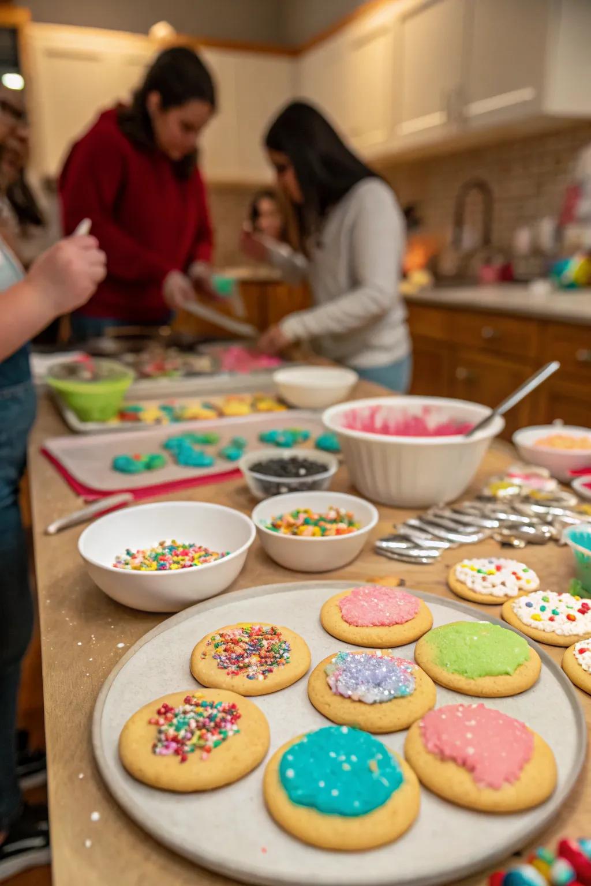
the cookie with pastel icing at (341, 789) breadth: 0.08 meters
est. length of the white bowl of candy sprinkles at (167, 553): 0.15 meters
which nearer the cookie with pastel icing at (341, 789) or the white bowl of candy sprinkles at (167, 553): the cookie with pastel icing
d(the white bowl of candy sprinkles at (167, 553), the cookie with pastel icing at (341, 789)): 0.30 meters
